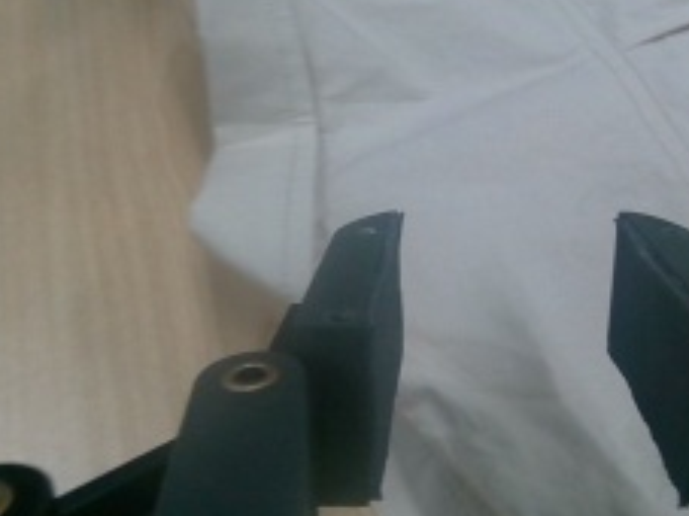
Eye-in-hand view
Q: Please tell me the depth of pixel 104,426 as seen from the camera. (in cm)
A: Along the camera's viewing axis, pixel 104,426 is 16.0 centimetres out.
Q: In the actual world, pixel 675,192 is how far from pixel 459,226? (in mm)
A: The segment joining pixel 675,192 and pixel 459,226 has a length of 58 millimetres.
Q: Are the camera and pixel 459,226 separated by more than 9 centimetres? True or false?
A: true
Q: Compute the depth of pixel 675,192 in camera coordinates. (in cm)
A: The estimated depth of pixel 675,192 from the camera is 16.2 centimetres.
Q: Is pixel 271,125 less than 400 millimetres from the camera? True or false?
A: true
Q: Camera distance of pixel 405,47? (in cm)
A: Relative to the camera, pixel 405,47 sits at a depth of 21.1 centimetres.
